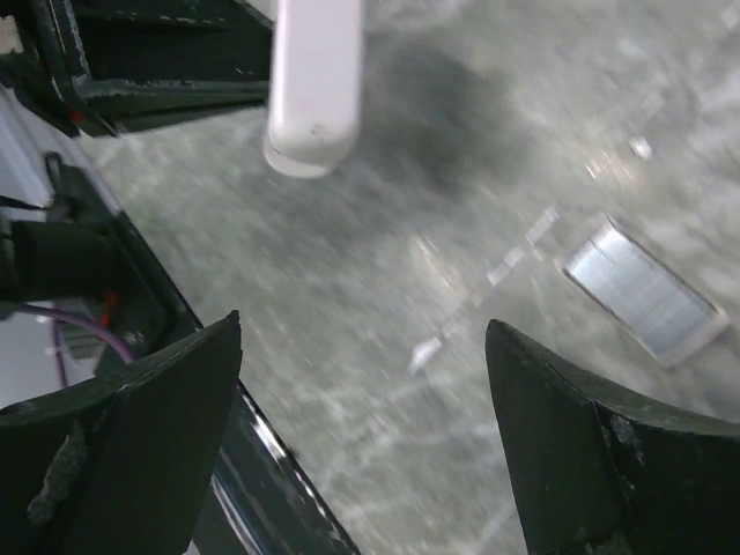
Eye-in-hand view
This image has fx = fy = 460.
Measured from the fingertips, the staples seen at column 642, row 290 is 12cm away.
